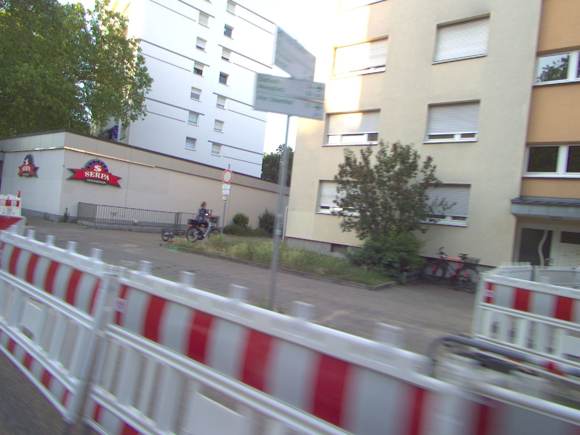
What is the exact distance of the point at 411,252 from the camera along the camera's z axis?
35.1 feet

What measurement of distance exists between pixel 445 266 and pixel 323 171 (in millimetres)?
6511

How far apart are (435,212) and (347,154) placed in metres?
3.67

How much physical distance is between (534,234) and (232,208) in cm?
2011

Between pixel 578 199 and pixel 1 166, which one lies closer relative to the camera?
pixel 578 199

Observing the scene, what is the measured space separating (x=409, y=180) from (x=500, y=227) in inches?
132

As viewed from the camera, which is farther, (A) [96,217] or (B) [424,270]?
(A) [96,217]

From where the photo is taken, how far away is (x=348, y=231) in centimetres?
1181

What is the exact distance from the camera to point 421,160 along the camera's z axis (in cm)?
1280

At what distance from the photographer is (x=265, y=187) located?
29.9 m

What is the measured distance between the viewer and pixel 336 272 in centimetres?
997

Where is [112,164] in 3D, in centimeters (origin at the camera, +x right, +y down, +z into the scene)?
(-969, -277, 1981)

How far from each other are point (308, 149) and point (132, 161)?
10.9 meters

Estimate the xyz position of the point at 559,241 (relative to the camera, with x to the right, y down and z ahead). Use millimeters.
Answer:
(8342, 714, 10889)

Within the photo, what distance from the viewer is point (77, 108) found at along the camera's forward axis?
2392 cm

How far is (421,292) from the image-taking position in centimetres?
949

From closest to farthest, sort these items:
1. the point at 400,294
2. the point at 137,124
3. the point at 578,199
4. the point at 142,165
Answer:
the point at 400,294 < the point at 578,199 < the point at 142,165 < the point at 137,124

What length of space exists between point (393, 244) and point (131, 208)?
1597cm

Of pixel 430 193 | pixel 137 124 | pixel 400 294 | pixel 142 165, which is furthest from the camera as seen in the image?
pixel 137 124

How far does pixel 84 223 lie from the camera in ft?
60.6

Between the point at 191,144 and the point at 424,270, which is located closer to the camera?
the point at 424,270

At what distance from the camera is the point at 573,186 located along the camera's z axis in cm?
1051

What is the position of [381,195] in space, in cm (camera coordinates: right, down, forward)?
(311, -73, 1211)
